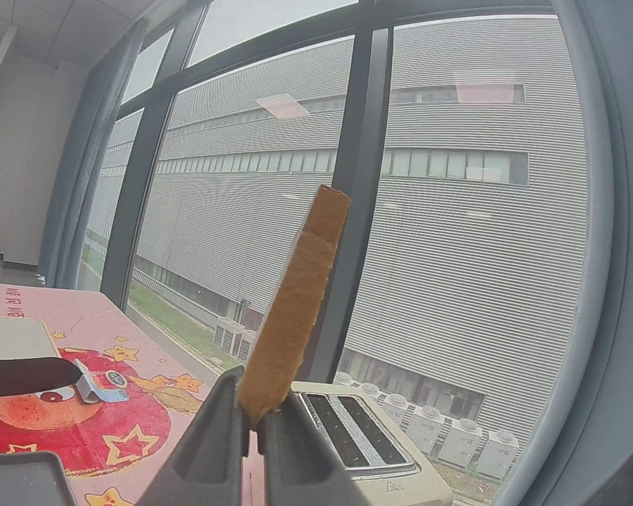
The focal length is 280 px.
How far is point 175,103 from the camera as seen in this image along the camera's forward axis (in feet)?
5.009

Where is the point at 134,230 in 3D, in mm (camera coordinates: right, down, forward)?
(-1148, -129, 1541)

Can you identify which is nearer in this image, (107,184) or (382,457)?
(382,457)

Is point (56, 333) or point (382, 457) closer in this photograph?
point (382, 457)

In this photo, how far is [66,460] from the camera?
0.712 feet

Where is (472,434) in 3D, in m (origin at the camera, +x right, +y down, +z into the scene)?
(0.396, 0.439, 0.597)

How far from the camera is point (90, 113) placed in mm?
1857

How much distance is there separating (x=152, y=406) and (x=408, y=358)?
1.941 feet

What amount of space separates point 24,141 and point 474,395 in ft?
14.626

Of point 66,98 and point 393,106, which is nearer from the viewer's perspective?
point 393,106

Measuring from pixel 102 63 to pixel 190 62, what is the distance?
179.8 cm

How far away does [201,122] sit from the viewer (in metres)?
1.316

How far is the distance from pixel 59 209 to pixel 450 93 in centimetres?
285.9

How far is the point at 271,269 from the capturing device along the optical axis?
3.170ft

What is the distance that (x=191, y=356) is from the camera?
1.120 m

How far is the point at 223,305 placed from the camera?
3.464 feet

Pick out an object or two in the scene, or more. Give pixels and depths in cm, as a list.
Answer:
- bread [295, 305]: 7.3 cm

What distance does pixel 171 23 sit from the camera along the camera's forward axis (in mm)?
1761
